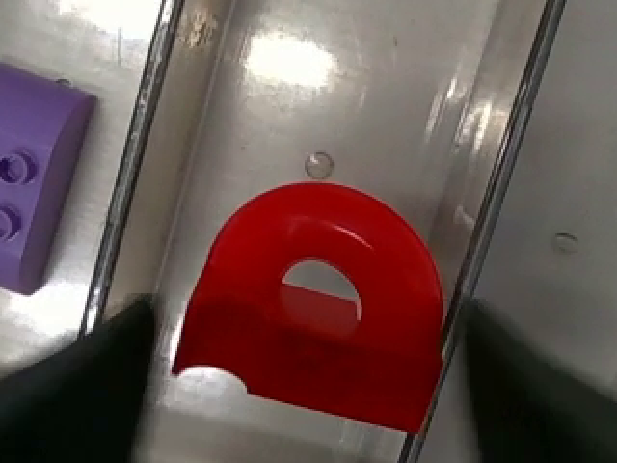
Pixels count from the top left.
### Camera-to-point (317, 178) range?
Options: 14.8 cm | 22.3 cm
22.3 cm

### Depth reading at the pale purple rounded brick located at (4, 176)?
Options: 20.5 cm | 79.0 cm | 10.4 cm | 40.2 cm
20.5 cm

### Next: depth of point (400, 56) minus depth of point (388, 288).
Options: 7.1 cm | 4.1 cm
7.1 cm

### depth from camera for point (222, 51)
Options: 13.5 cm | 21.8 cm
21.8 cm

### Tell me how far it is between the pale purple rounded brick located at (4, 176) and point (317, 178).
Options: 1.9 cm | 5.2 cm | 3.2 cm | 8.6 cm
8.6 cm

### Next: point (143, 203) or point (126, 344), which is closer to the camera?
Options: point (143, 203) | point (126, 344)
point (126, 344)

